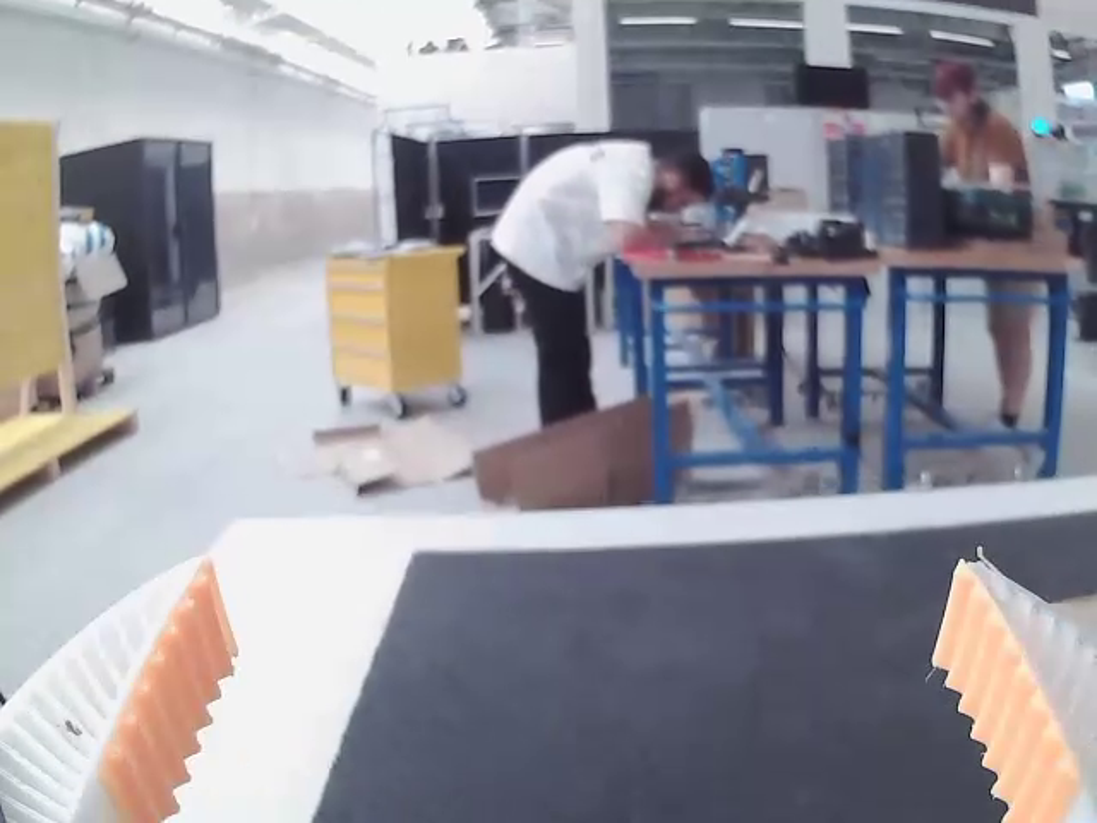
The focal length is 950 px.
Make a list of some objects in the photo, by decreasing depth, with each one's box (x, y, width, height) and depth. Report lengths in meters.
- black cabinet: [60, 139, 159, 204]; 6.756 m
- black monitor: [795, 63, 76, 47]; 6.209 m
- yellow wooden panel: [333, 348, 61, 43]; 4.714 m
- yellow wooden panel: [329, 286, 58, 35]; 4.633 m
- yellow wooden panel: [331, 315, 58, 42]; 4.555 m
- yellow tool cabinet: [326, 247, 140, 170]; 4.486 m
- yellow wooden panel: [0, 123, 67, 264]; 4.146 m
- yellow wooden panel: [0, 412, 134, 80]; 3.923 m
- brown cardboard box: [309, 417, 164, 79]; 3.893 m
- brown cardboard box: [473, 398, 219, 113]; 3.352 m
- blue workbench: [883, 243, 187, 247]; 3.018 m
- black cabinet: [828, 132, 116, 117]; 2.788 m
- black mat: [315, 516, 782, 307]; 0.705 m

